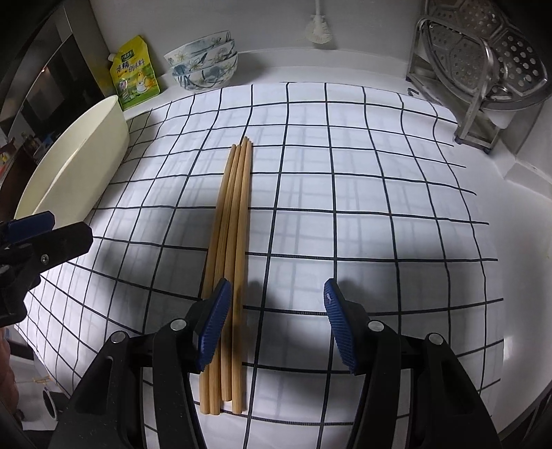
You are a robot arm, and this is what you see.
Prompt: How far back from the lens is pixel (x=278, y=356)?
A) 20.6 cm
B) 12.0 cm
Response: B)

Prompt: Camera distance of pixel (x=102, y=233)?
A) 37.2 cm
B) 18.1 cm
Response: B)

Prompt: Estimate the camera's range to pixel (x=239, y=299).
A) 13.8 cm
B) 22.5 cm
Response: A)

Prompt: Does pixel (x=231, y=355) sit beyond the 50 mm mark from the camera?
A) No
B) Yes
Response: B)

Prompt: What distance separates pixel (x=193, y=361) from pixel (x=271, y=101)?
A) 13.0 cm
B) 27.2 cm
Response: B)

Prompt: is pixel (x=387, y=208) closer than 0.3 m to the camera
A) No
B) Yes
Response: B)

